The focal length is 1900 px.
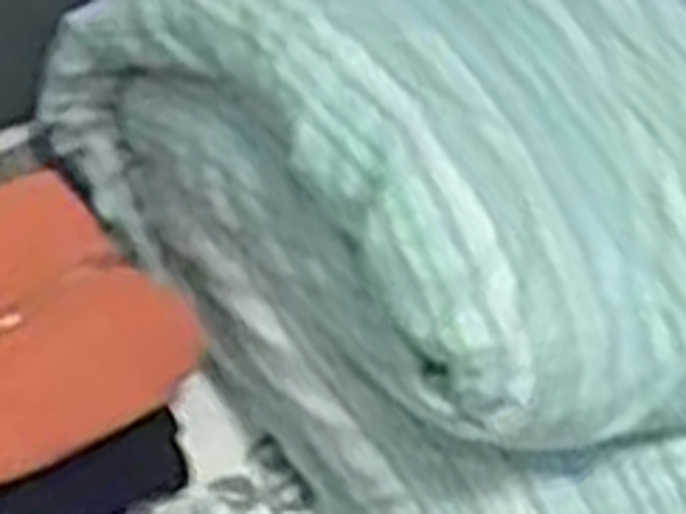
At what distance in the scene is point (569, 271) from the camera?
1.018 m

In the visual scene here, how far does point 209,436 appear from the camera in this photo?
3.687ft

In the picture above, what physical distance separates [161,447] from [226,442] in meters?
0.043

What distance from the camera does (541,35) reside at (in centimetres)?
115.0

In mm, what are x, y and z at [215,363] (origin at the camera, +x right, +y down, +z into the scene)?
(-78, 66, 1167)

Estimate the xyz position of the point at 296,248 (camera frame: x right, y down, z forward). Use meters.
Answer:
(-0.026, -0.005, 1.064)

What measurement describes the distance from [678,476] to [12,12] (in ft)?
2.070

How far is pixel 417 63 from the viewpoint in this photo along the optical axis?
3.493ft

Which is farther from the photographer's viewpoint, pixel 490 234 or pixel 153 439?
pixel 153 439

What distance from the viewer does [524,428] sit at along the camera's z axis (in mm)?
982

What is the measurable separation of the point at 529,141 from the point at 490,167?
0.153 feet

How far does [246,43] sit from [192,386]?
212 millimetres

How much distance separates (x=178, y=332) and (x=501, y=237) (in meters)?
0.243

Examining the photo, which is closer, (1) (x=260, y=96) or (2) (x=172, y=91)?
(1) (x=260, y=96)

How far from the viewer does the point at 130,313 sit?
1144mm

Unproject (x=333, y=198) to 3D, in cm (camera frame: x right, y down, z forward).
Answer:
(-0.5, -3.1, 100.7)

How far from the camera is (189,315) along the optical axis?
116.6 cm

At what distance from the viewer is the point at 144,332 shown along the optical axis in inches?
44.85

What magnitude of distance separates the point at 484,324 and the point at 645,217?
16.7 cm

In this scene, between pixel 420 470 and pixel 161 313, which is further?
pixel 161 313

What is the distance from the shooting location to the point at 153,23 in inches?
45.52
